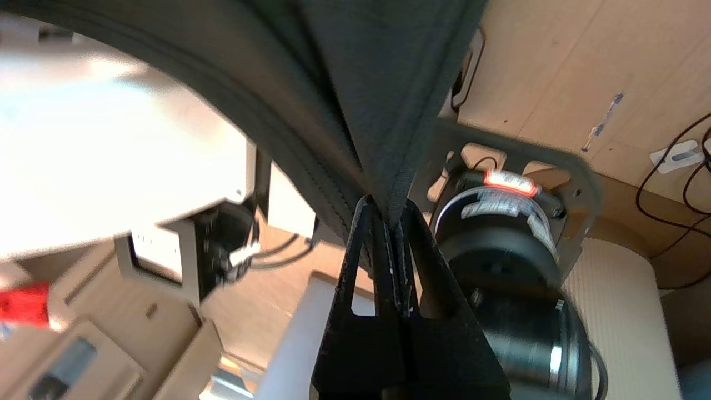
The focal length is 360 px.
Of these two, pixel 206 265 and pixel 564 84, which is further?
pixel 564 84

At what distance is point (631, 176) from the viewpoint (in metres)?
0.885

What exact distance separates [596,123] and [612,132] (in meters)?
0.043

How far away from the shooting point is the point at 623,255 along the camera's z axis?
0.939 meters

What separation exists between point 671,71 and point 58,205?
99.3 centimetres

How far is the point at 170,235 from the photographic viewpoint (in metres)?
0.437

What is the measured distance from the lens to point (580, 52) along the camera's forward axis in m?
0.757

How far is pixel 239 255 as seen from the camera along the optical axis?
0.464 meters

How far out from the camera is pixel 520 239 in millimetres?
231

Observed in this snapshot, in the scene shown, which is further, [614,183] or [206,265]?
[614,183]

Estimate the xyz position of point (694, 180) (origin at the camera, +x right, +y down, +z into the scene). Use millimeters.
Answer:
(783, -54, 828)

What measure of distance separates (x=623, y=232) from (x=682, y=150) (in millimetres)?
259

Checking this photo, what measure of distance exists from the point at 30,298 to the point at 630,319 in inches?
80.19

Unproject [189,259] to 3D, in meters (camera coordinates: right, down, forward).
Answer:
(-0.209, 0.070, 0.449)

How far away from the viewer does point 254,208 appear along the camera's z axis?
419 mm

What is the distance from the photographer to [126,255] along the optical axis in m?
0.491

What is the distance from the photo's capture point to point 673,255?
3.133ft

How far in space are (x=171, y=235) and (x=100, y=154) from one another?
0.218 metres

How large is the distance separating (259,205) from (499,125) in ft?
2.430

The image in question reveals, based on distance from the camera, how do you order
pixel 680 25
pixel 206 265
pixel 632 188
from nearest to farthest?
pixel 206 265
pixel 680 25
pixel 632 188

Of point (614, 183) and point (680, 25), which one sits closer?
point (680, 25)

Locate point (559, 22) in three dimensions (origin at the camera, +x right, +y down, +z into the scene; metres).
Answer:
(0.419, -0.375, 0.737)

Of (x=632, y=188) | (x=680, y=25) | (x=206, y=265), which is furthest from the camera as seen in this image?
(x=632, y=188)
